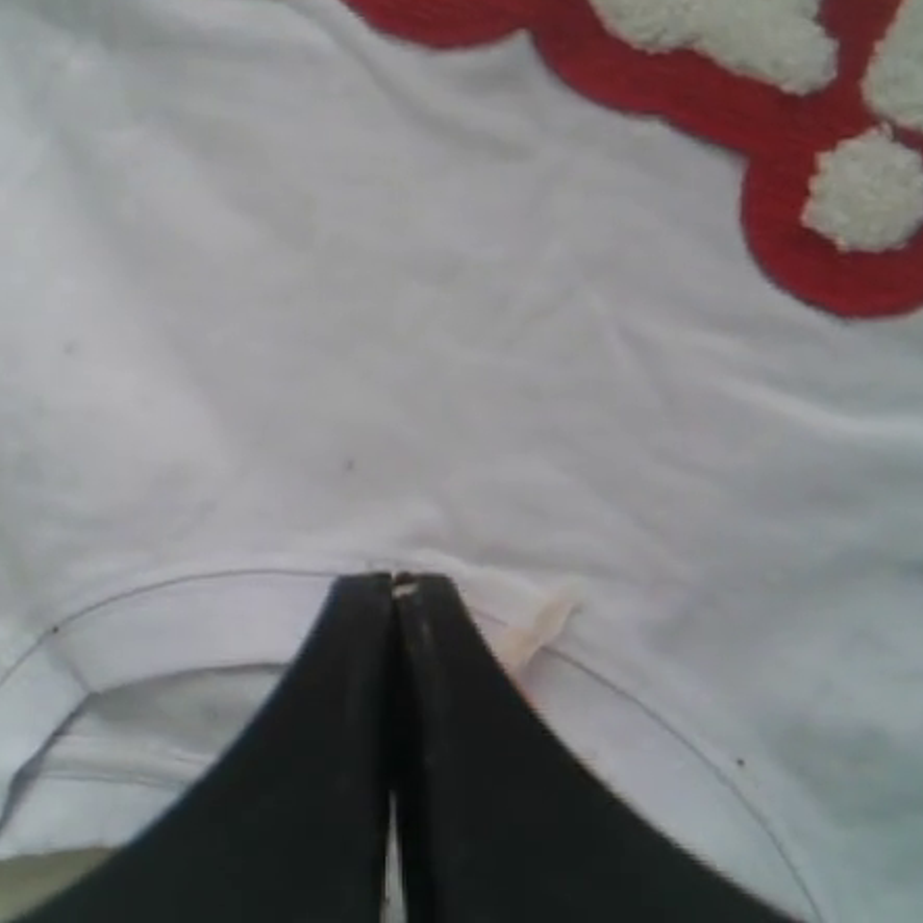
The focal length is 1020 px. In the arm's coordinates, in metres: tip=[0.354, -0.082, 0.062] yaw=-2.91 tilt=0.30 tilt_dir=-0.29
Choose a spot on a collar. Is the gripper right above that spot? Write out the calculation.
Collar: pixel (142, 634)
Where the gripper would land: (504, 459)
Error right in the image ≈ -0.076 m
Error up in the image ≈ -0.044 m
Image right, in the arm's axes = (cos(yaw), sin(yaw)) = (cos(-2.91), sin(-2.91)) = (-0.973, -0.230)
Image up, in the arm's axes = (-sin(yaw), cos(yaw)) = (0.230, -0.973)
Move = error right × image right + error up × image up = -0.076 × (-0.973, -0.230) + (-0.044) × (0.230, -0.973) = (0.064, 0.060) m
Target = tip + move = (0.354, -0.082) + (0.064, 0.060) = (0.418, -0.022) m
Distance to move = √(0.064² + 0.060²) = 0.088 m
Lined up (within 0.02 m)? 0.088 ≥ 0.02, so no
